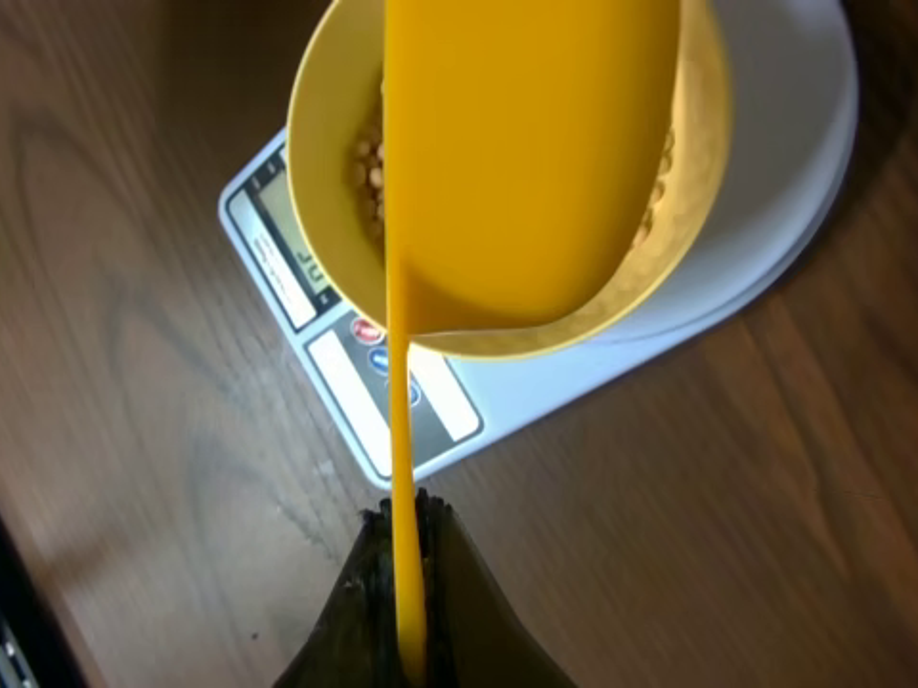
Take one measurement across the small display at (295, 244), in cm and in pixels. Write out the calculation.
Actual size ≈ 5.1 cm
Edge pixels: (270, 180), (315, 292)
Apparent size = sqrt((315 - 270)^2 + (292 - 180)^2) = 121 px
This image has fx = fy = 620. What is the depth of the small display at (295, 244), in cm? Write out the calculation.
Depth = focal length * actual size / apparent size = 620 * 5.1 / 121 = 26.1 cm
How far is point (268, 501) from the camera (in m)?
0.303
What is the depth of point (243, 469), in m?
0.306
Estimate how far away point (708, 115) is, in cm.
14.4
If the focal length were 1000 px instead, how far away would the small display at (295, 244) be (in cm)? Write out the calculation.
Depth = focal length * actual size / apparent size = 1000 * 5.1 / 121 = 42.1 cm
